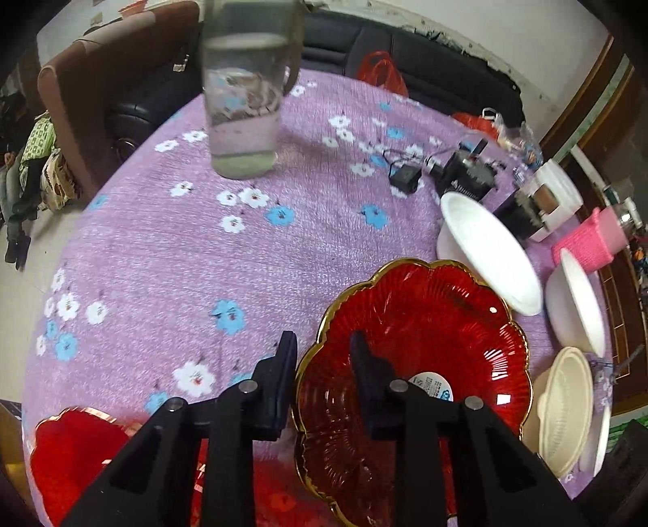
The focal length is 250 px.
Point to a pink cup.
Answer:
(587, 243)

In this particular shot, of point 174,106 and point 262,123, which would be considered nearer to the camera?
point 262,123

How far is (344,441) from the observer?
0.329 feet

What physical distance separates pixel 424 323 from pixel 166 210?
8.53 inches

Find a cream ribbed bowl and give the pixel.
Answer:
(563, 410)

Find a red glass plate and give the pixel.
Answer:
(417, 324)

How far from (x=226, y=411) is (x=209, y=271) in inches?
4.80

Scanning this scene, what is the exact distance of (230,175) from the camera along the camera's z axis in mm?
204

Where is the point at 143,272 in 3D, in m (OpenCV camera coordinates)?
(-0.134, -0.001, 0.150)

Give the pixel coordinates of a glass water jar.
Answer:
[247,101]

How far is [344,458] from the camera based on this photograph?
0.10 meters

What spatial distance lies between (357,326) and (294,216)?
11.2 centimetres

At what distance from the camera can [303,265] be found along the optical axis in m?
0.18

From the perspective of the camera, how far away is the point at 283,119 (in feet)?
0.86

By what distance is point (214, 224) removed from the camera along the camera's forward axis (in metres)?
0.18

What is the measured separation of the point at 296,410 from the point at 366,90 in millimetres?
461

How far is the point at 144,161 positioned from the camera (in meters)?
0.19

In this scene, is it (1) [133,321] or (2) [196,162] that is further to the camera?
(2) [196,162]

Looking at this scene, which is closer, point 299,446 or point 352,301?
point 299,446

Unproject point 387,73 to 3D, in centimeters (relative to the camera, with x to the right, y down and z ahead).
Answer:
(18.8, -59.0, 54.3)

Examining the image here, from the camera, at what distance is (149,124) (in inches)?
25.93

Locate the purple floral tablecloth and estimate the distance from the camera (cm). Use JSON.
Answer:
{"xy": [182, 264], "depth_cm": 16.2}
